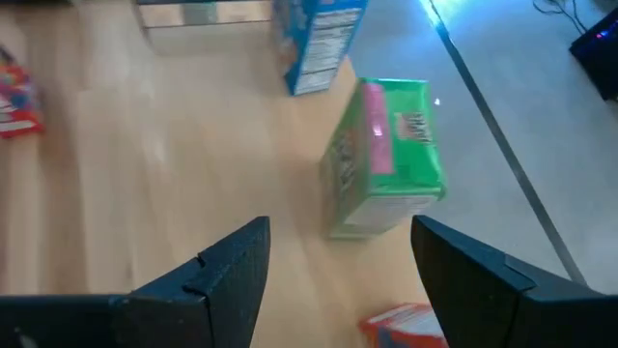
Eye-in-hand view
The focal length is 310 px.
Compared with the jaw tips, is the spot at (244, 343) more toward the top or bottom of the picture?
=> bottom
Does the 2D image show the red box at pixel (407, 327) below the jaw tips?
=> yes
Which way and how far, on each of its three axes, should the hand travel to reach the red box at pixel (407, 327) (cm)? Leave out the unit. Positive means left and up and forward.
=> [-4.2, -9.0, 4.2]
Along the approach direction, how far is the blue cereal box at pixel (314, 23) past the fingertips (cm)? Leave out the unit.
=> 15.3
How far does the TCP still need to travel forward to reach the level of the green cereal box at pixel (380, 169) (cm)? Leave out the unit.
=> 5.1
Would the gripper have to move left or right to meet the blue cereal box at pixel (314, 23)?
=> left
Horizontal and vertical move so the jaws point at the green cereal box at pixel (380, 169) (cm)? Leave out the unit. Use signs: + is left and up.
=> [-2.2, 0.3]
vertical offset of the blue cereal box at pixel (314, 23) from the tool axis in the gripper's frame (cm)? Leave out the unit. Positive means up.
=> 7.9
